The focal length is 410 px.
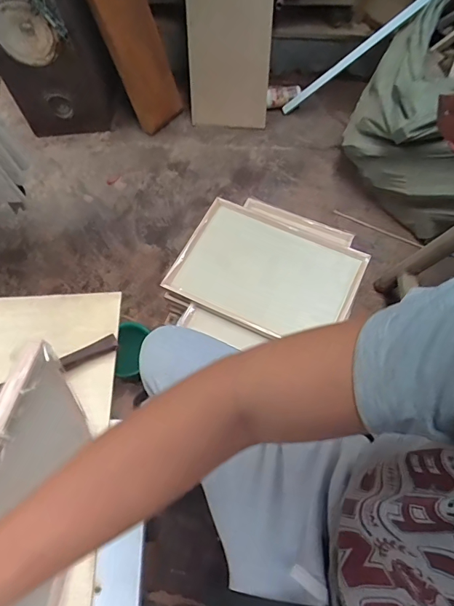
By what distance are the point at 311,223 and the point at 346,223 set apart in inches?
19.93

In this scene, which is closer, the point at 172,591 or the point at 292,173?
the point at 172,591

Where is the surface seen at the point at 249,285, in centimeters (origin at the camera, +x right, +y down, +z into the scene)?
(5.3, -4.3, 98.6)

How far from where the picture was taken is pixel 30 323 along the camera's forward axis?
32.85 inches

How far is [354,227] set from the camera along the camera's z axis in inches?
59.90

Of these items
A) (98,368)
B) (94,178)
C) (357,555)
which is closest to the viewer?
(357,555)

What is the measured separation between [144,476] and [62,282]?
4.038 feet

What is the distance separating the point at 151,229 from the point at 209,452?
127.9 centimetres

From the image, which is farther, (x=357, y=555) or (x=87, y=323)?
(x=87, y=323)

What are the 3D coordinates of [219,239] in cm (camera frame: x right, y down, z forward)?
(-1.9, -16.0, 103.9)

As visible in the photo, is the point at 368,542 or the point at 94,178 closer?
the point at 368,542

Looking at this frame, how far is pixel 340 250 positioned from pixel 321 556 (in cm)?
73.8

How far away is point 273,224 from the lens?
1.077 meters

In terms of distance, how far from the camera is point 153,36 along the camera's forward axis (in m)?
1.476

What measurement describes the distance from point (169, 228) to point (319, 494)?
1154 millimetres

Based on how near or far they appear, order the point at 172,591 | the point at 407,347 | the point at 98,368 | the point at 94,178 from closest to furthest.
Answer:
the point at 407,347 → the point at 98,368 → the point at 172,591 → the point at 94,178

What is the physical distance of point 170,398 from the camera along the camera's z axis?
1.019ft

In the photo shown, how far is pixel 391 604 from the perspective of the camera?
39.2 centimetres

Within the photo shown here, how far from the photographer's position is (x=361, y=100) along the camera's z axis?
1478mm

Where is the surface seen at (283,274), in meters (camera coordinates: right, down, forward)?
(0.138, -0.069, 1.013)

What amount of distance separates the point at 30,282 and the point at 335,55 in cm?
167.9

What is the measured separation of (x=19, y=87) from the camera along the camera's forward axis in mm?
1559

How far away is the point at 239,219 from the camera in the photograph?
3.487ft
